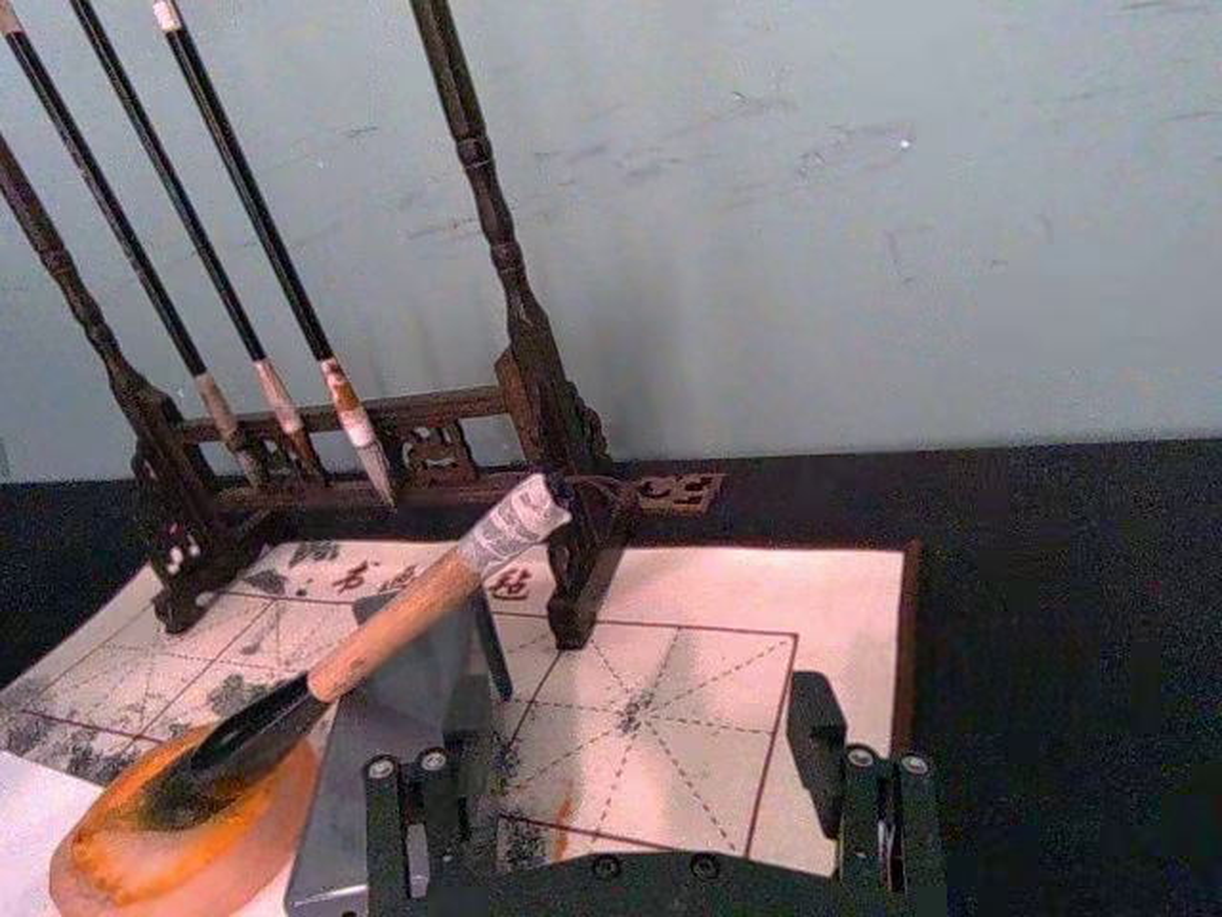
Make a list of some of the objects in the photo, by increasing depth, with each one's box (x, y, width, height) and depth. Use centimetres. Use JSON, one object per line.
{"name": "wooden handled brush", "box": [52, 474, 519, 441], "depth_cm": 26.7}
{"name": "dark wooden brush stand", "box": [0, 0, 636, 648], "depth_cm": 43.4}

